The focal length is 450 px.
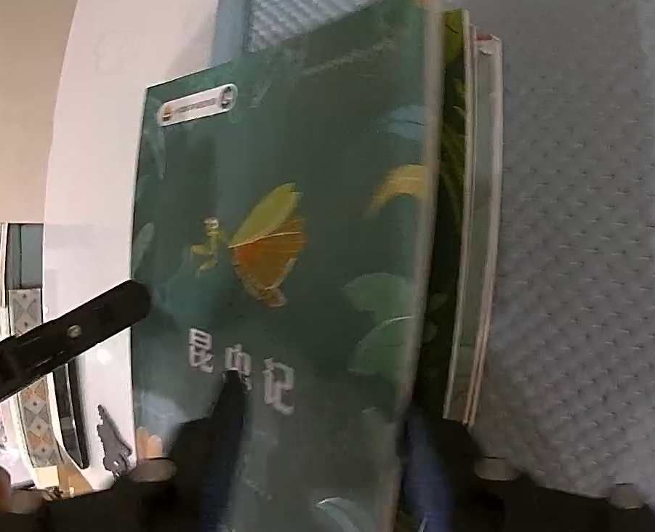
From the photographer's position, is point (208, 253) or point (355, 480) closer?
point (355, 480)

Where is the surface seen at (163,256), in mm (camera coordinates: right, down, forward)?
(-80, -4, 209)

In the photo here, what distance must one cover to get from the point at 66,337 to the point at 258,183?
0.114 m

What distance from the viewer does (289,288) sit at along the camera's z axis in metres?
0.151

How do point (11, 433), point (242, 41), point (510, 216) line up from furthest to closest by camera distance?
point (11, 433), point (242, 41), point (510, 216)

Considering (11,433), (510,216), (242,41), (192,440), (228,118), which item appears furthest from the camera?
(11,433)

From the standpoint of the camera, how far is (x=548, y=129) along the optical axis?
13.3 cm

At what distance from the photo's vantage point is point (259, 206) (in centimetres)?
16.2

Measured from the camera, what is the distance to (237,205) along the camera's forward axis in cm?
17.1

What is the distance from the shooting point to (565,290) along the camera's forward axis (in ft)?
0.433

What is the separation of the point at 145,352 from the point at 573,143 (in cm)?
21.7

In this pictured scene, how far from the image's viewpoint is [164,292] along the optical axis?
0.209 meters

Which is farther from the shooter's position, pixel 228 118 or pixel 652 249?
pixel 228 118

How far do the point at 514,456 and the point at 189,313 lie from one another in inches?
5.77

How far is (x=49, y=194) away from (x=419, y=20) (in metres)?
0.543

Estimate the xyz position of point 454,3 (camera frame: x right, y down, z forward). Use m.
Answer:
(0.051, -0.103, 0.151)

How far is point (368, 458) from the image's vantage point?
125 millimetres

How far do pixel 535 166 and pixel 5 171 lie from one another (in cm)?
139.1

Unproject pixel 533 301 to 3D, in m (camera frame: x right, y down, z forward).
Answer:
(0.069, 0.012, 0.139)

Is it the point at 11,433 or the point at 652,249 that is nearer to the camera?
the point at 652,249

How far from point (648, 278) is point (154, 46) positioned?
14.02 inches

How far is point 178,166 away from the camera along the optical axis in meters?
0.202

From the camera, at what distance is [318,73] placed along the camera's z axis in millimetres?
143
